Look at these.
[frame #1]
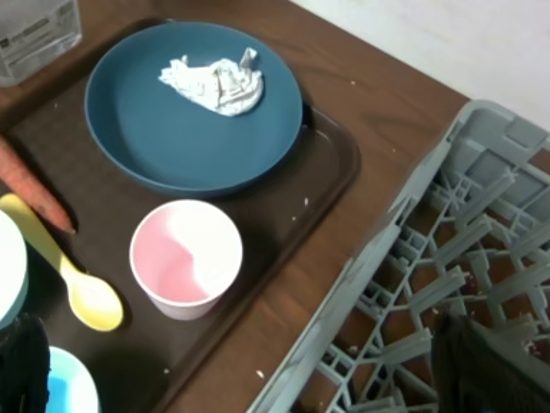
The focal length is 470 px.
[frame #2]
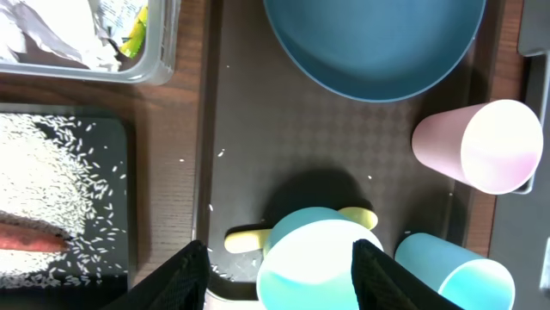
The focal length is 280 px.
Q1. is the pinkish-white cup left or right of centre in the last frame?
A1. right

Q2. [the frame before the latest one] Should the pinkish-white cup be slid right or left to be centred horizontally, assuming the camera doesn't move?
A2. right

